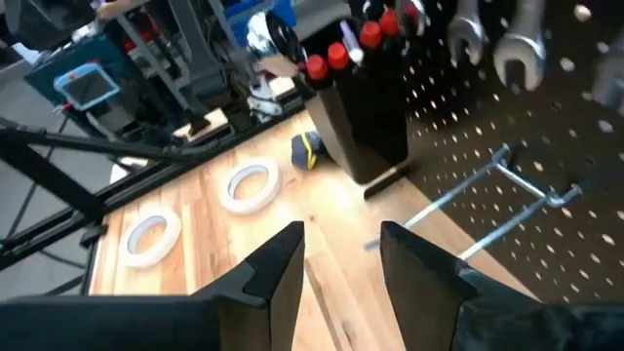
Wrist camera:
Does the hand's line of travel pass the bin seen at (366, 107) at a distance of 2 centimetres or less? Nope.
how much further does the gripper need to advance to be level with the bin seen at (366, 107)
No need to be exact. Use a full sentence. Ignoring sideways offset, the bin seen at (366, 107) is ahead of the fingertips along the gripper's axis by 17 centimetres.
